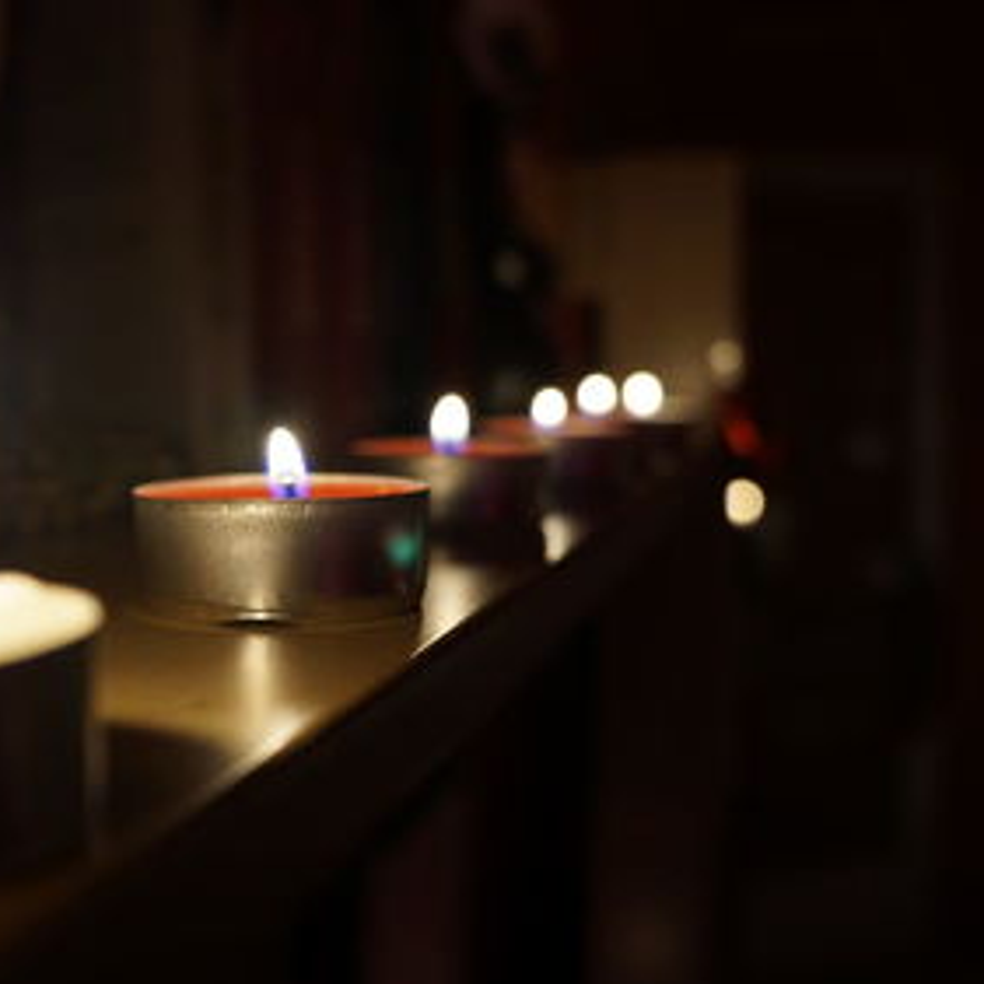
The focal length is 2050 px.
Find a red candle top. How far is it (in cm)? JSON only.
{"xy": [267, 495], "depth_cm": 24.1}
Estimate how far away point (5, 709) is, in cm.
13.9
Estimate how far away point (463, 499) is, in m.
0.279
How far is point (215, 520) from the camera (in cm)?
21.0
